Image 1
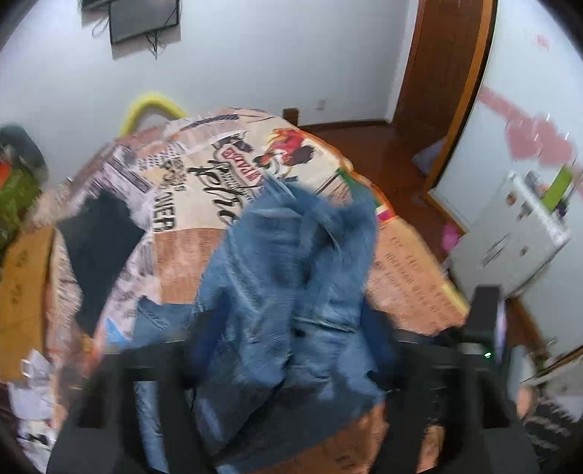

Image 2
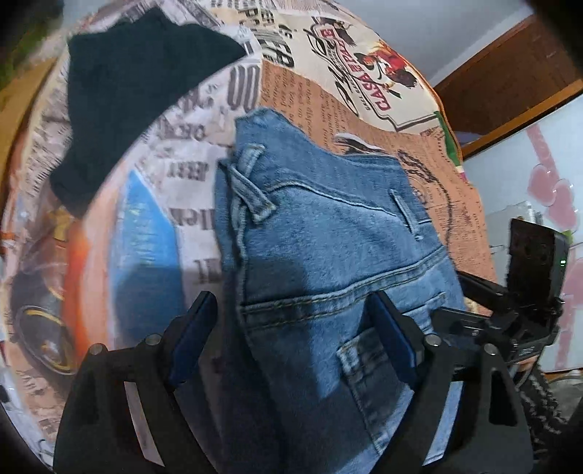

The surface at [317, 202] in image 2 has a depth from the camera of 117 millimetres.
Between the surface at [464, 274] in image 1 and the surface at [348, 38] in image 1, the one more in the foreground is the surface at [464, 274] in image 1.
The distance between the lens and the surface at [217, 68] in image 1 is 1098 millimetres.
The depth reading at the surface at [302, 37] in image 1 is 1143 millimetres.
